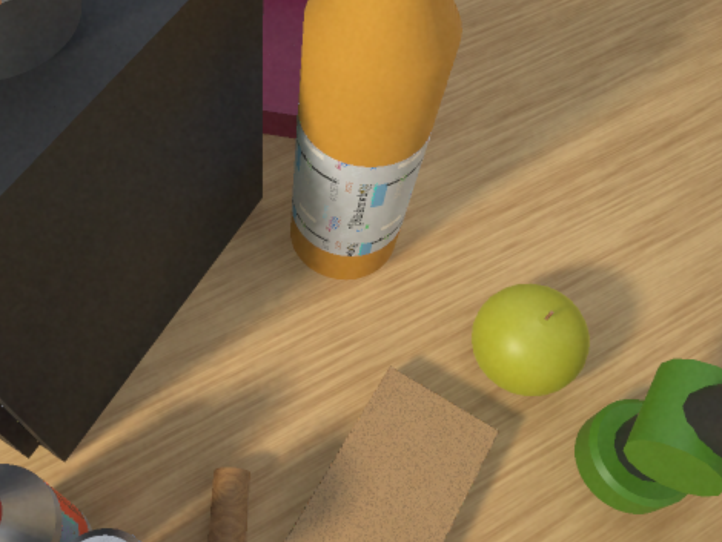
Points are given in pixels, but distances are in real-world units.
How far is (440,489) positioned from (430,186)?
0.856 ft

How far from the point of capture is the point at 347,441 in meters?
0.509

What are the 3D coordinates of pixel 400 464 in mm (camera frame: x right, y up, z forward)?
(26, -130, 506)

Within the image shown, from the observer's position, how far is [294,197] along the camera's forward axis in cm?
54.7

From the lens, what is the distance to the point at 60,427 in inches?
18.34

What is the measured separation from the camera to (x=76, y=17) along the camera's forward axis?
0.335m

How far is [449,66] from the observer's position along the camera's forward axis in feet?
1.348

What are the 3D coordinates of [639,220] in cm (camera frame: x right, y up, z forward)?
(23.5, 4.4, 65.4)

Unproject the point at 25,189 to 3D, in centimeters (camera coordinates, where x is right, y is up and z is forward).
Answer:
(-14.5, 3.5, 30.5)

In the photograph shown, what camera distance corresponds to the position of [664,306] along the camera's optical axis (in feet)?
2.026

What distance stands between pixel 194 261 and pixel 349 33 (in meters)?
0.234

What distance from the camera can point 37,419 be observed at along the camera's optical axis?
42.8 centimetres

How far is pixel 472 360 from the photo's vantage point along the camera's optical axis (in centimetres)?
57.6

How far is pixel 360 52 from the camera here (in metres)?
0.382

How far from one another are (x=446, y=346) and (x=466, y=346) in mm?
15
